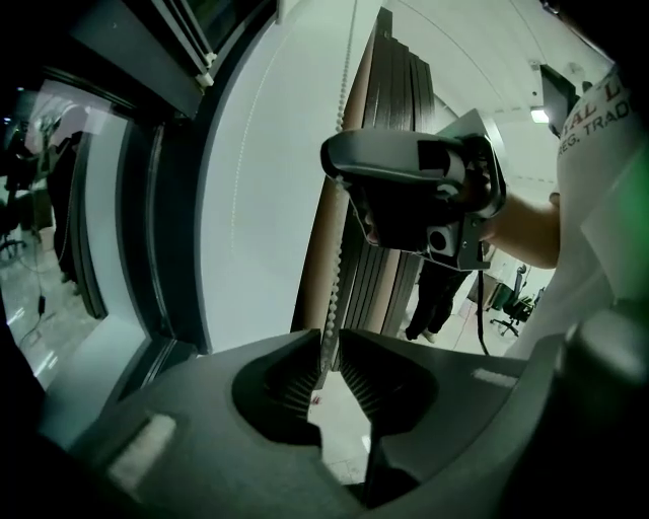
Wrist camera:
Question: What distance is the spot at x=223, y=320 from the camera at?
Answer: About 14.4 inches.

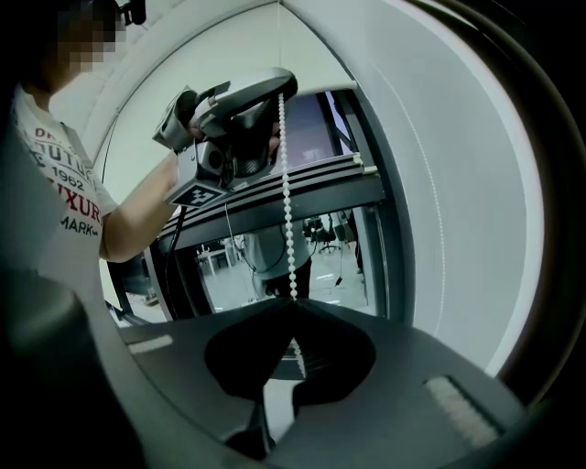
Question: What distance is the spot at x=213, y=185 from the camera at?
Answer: About 5.1 inches.

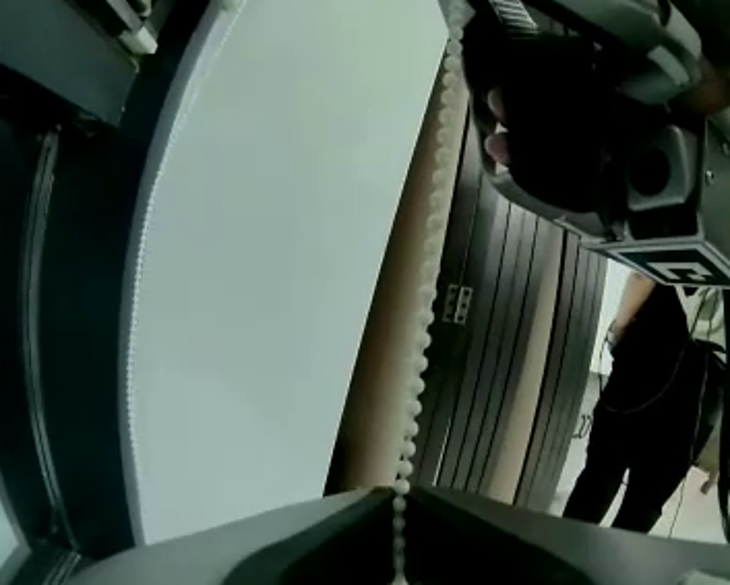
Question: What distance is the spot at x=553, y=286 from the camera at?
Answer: About 21.3 inches.

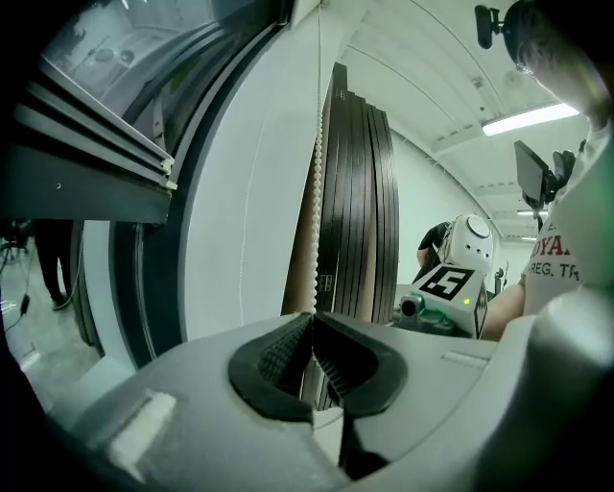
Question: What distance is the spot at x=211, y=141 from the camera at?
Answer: About 10.2 inches.

